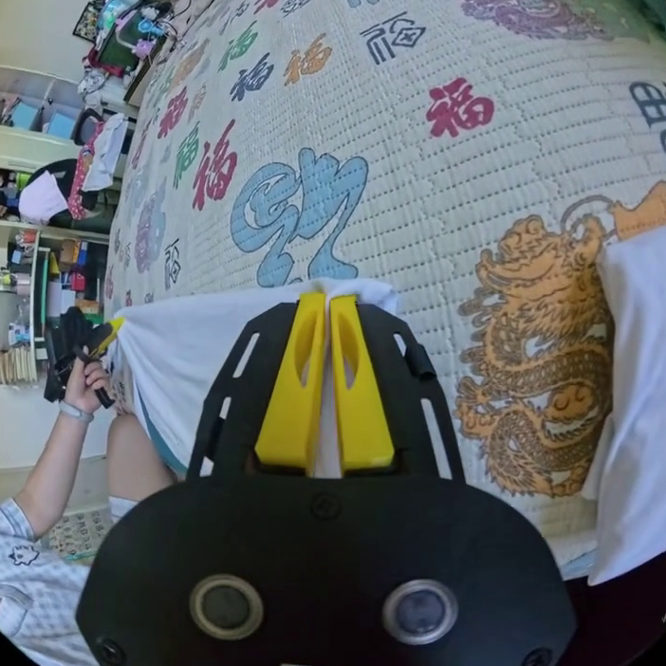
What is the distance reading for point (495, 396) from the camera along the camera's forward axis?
14.6cm

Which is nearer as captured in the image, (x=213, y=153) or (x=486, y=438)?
(x=486, y=438)

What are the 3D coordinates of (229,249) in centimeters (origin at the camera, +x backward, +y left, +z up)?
(-28.6, 12.2, 9.6)

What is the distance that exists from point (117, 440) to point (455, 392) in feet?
2.68

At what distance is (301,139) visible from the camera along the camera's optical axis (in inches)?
8.54

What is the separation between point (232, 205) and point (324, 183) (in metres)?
0.14

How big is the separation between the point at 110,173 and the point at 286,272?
1.57m

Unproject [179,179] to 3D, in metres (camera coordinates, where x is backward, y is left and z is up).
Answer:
(-0.380, 0.278, 0.267)

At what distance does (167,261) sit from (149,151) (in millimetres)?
455

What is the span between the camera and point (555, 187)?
4.39 inches

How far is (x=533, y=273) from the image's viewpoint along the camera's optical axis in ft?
0.42

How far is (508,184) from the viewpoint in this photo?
5.03 inches

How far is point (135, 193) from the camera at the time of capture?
22.40 inches

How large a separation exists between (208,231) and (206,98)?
1.013ft

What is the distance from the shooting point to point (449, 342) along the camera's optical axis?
0.532ft

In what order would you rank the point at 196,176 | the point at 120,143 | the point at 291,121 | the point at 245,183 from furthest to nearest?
1. the point at 120,143
2. the point at 196,176
3. the point at 245,183
4. the point at 291,121

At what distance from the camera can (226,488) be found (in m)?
0.05

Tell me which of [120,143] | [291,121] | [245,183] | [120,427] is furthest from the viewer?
[120,143]

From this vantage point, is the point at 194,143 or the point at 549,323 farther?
the point at 194,143

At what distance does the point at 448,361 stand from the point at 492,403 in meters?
0.04

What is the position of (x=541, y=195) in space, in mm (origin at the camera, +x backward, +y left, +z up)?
(-118, -128, 79)

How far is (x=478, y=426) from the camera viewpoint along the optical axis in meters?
0.15

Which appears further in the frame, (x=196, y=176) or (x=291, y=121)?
(x=196, y=176)
